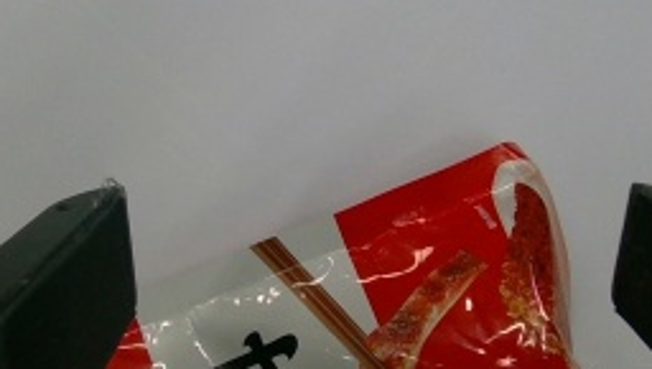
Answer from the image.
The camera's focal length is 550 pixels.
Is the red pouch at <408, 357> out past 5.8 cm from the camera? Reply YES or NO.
YES
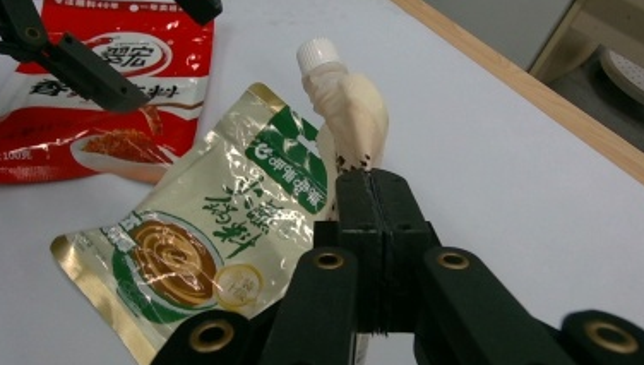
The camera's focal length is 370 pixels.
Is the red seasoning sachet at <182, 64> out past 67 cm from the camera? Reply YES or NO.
NO
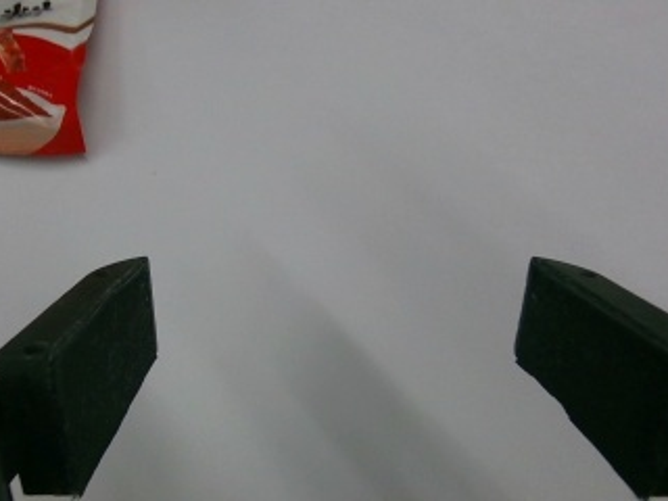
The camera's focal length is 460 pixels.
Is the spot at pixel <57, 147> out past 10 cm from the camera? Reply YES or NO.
YES
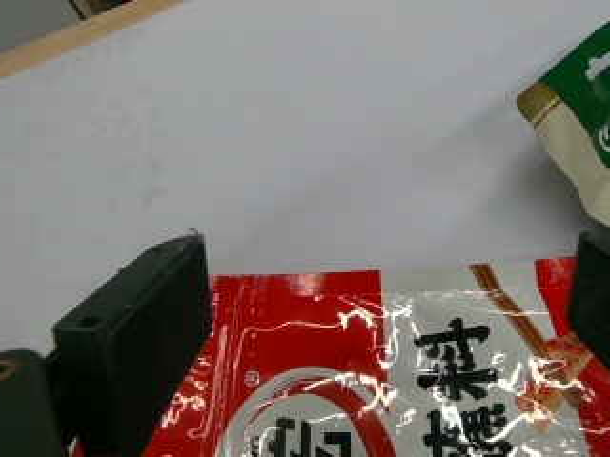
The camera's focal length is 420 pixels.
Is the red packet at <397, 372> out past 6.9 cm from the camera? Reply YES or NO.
YES
